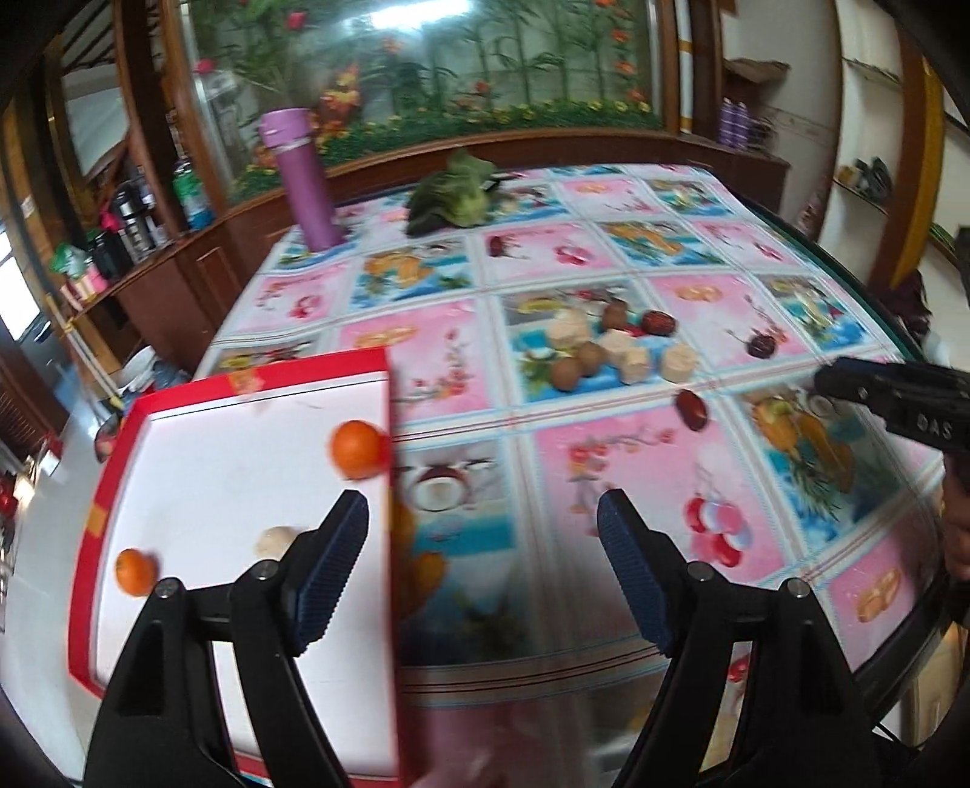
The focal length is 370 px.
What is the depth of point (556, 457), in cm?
20.8
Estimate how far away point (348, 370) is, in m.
0.255
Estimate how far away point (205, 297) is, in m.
1.120
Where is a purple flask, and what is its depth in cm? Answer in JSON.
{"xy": [284, 130], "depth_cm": 32.9}
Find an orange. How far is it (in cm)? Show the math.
Location: (358, 447)
Endpoints: (359, 420), (359, 480)
Size in pixels = 480 − 420 = 60 px
True size ≈ 3.3 cm
Distance = focal length × true size / size in pixels = 370 × 3.3 / 60 = 20.4 cm
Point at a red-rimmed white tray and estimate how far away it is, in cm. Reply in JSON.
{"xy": [217, 460], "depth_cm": 22.0}
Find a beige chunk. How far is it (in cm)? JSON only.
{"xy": [678, 362], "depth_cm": 22.6}
